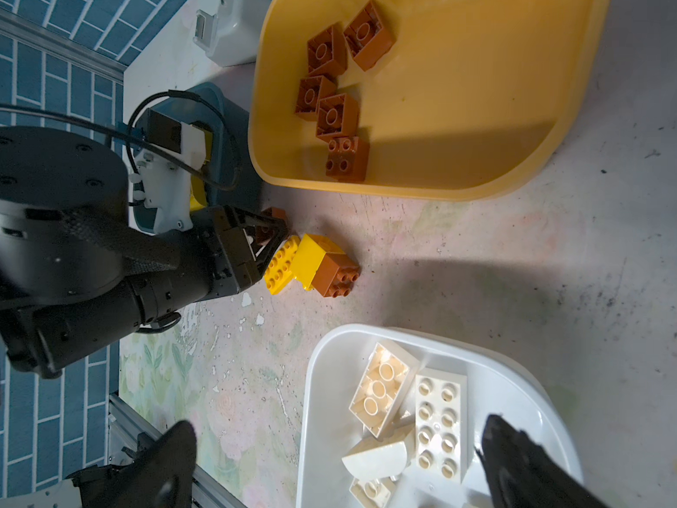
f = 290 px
Q1. With the yellow tub @ (470, 97) as the goal, is the required motion of the yellow brick @ (279, 275) to the left or to the right in the image?
A1. right

Q2. Going by the image alone, is the shallow white plastic tub @ (490, 397) on the right or the left of the yellow brick @ (279, 275)?
A2. right

Q3. Given the yellow tub @ (470, 97), is the shallow white plastic tub @ (490, 397) down or up from it in the picture?
A3. down

Q4. does moving the yellow brick @ (279, 275) to the shallow white plastic tub @ (490, 397) mean bringing it closer to the camera or farther from the camera?
A4. closer

Q5. Camera-relative depth: does the yellow tub @ (470, 97) move closer or farther to get to the yellow brick @ (279, 275)?
A5. farther

Q6. Considering only the image's vertical axis, to reach the shallow white plastic tub @ (490, 397), which way does the yellow brick @ (279, 275) need to move?
A6. down

